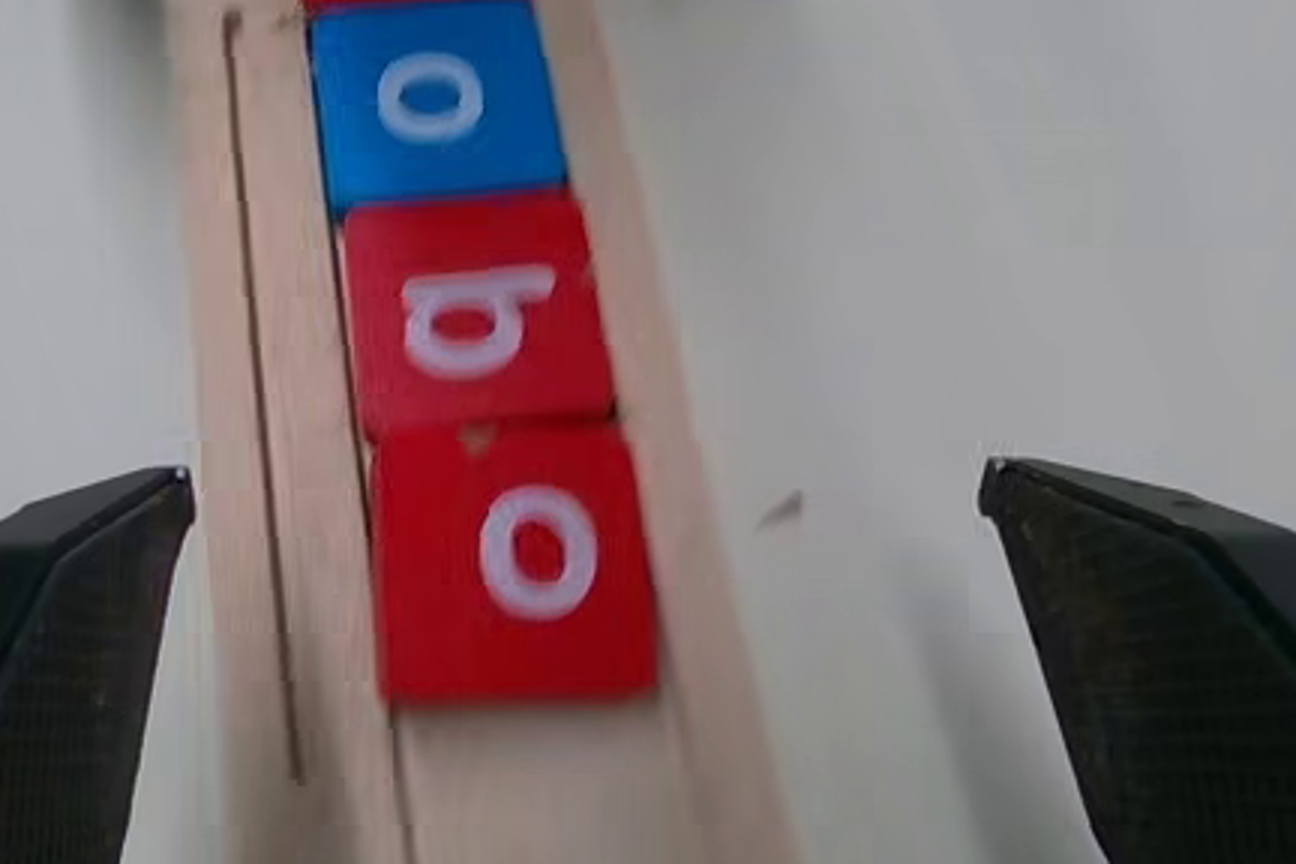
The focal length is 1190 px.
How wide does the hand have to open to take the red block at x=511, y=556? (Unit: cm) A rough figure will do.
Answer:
about 3 centimeters
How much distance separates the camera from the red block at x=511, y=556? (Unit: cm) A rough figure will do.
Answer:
about 12 centimeters
